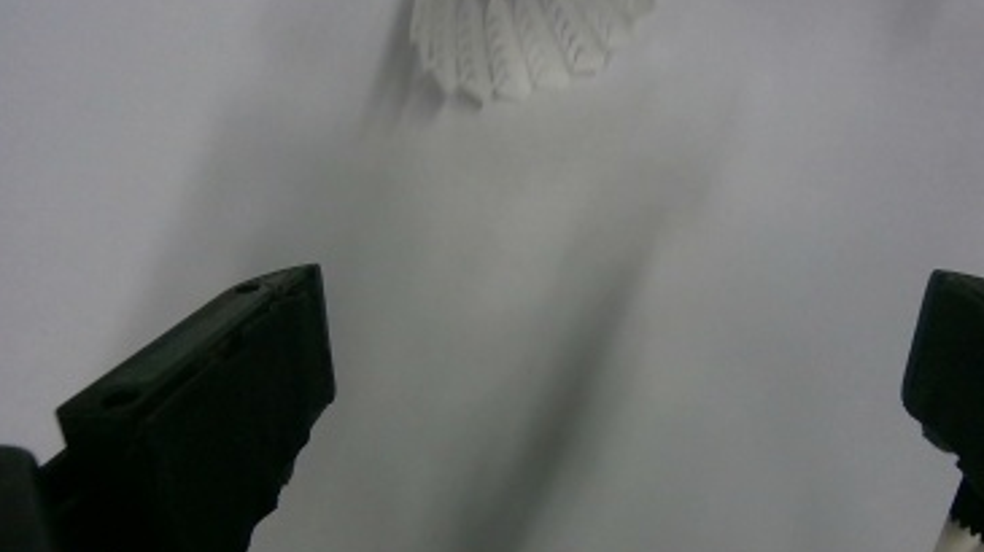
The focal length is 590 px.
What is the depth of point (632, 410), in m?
0.179
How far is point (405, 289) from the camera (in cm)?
17.4
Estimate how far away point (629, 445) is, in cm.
17.9
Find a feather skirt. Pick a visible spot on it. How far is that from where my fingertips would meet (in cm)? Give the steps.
Where the fingertips would meet: pixel (613, 305), depth ≈ 11.4 cm
Feather skirt: pixel (532, 6), depth ≈ 17.8 cm
Ahead = object depth - fingertip depth = 17.8 - 11.4 = 6.4 cm
Right of the fingertips ≈ -1.9 cm
Down from the fingertips ≈ -8.7 cm
Distance = √(ahead² + right² + down²) = √(6.4² + (-1.9)² + (-8.7)²) = 11.0 cm
